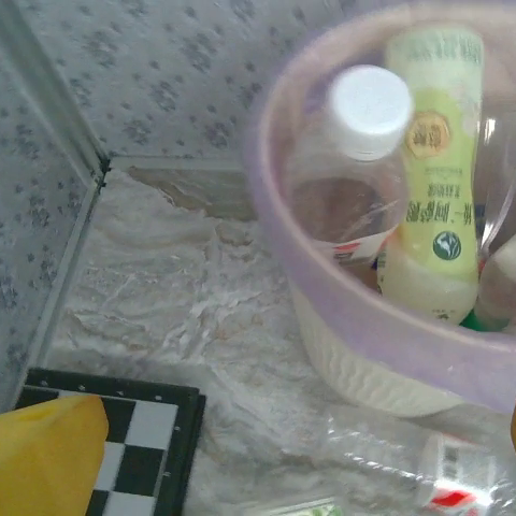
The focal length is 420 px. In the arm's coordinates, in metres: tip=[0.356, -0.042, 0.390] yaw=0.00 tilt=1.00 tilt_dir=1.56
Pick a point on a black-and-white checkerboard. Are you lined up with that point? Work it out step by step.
Black-and-white checkerboard: at (134, 430)
Spot straight below the gripper: (300, 493)
Offset right in the picture ~ -0.160 m
Offset up in the picture ~ 0.051 m
Picture right, in the arm's axes = (cos(yaw), sin(yaw)) = (cos(0.00), sin(0.00)) = (1.000, 0.000)
Picture up, in the arm's axes = (-sin(yaw), cos(yaw)) = (0.000, 1.000)
Move = offset right * picture right + offset up * picture up = -0.160 * (1.000, 0.000) + 0.051 * (0.000, 1.000) = (-0.160, 0.051) m
New position = tip + move = (0.356, -0.042) + (-0.160, 0.051) = (0.196, 0.009) m
Length of the move = sqrt((-0.160)**2 + 0.051**2) = 0.168 m
Lined up (within 0.02 m)? 0.168 >= 0.02, so no
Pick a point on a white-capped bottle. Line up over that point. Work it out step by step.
White-capped bottle: at (366, 108)
Spot straight below the gripper: (300, 493)
Offset right in the picture ~ 0.022 m
Offset up in the picture ~ 0.106 m
Picture right, in the arm's axes = (cos(yaw), sin(yaw)) = (cos(0.00), sin(0.00)) = (1.000, 0.000)
Picture up, in the arm's axes = (-sin(yaw), cos(yaw)) = (0.000, 1.000)
Move = offset right * picture right + offset up * picture up = 0.022 * (1.000, 0.000) + 0.106 * (0.000, 1.000) = (0.022, 0.106) m
New position = tip + move = (0.356, -0.042) + (0.022, 0.106) = (0.378, 0.064) m
Length of the move = sqrt(0.022**2 + 0.106**2) = 0.108 m
Lined up to begin with (within 0.02 m)? 0.108 >= 0.02, so no
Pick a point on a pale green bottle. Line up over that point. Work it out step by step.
Pale green bottle: at (435, 172)
Spot straight below the gripper: (300, 493)
Offset right in the picture ~ 0.078 m
Offset up in the picture ~ 0.154 m
Picture right, in the arm's axes = (cos(yaw), sin(yaw)) = (cos(0.00), sin(0.00)) = (1.000, 0.000)
Picture up, in the arm's axes = (-sin(yaw), cos(yaw)) = (0.000, 1.000)
Move = offset right * picture right + offset up * picture up = 0.078 * (1.000, 0.000) + 0.154 * (0.000, 1.000) = (0.078, 0.154) m
New position = tip + move = (0.356, -0.042) + (0.078, 0.154) = (0.434, 0.112) m
Length of the move = sqrt(0.078**2 + 0.154**2) = 0.173 m
Lined up to begin with (within 0.02 m)? 0.173 >= 0.02, so no
